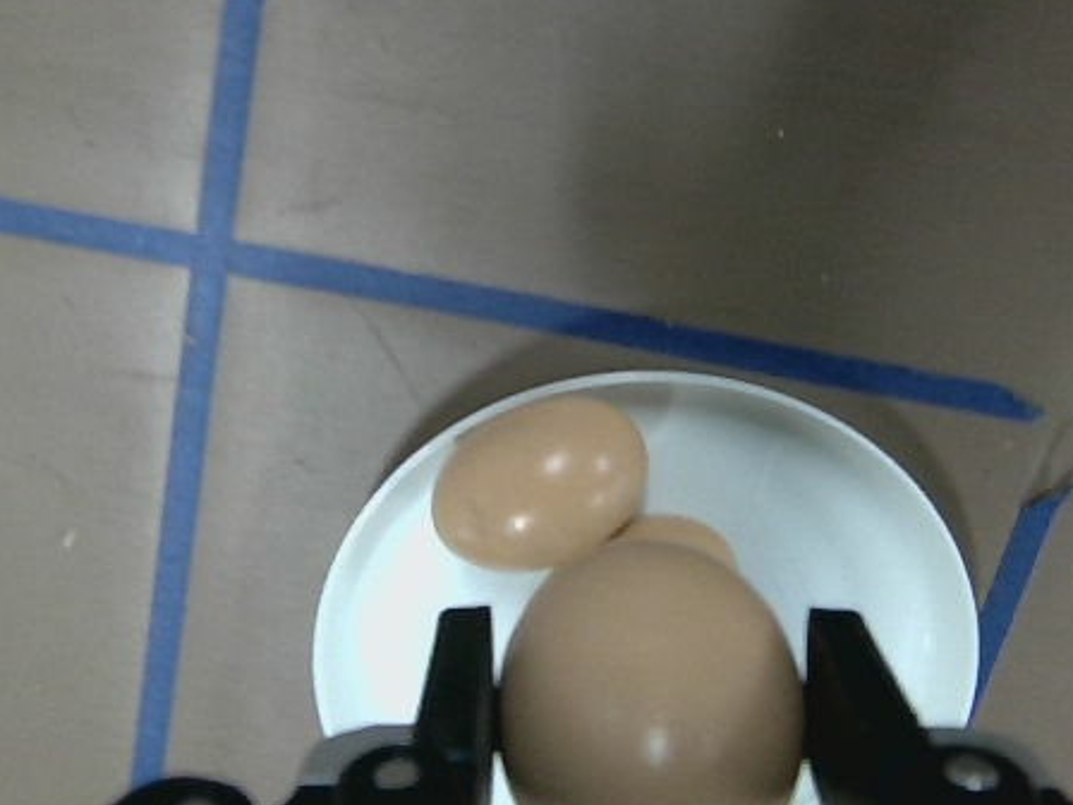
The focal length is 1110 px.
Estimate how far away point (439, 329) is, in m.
0.302
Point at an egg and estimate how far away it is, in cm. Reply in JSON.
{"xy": [647, 698], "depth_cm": 13.6}
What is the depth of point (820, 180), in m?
0.288
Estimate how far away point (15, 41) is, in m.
0.282
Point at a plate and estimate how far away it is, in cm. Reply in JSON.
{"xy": [825, 518], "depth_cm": 30.8}
